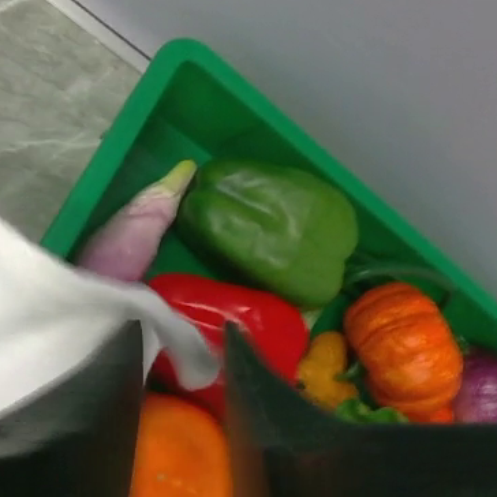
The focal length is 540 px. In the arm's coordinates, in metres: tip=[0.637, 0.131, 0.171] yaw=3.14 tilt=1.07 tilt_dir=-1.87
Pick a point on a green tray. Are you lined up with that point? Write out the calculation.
Green tray: pixel (191, 108)
Where the gripper would land if lowered vertically: (146, 332)
Offset right in the image ≈ 0.055 m
Offset up in the image ≈ 0.115 m
Image right, in the arm's axes = (cos(yaw), sin(yaw)) = (cos(3.14), sin(3.14)) = (-1.000, 0.002)
Image up, in the arm's axes = (-sin(yaw), cos(yaw)) = (-0.002, -1.000)
Move = offset right * image right + offset up * image up = 0.055 * (-1.000, 0.002) + 0.115 * (-0.002, -1.000) = (-0.055, -0.115) m
Goal = tip + move = (0.637, 0.131) + (-0.055, -0.115) = (0.582, 0.016) m
Length of the move = sqrt((-0.055)^2 + (-0.115)^2) = 0.127 m
Lined up (within 0.02 m)? 0.127 >= 0.02, so no
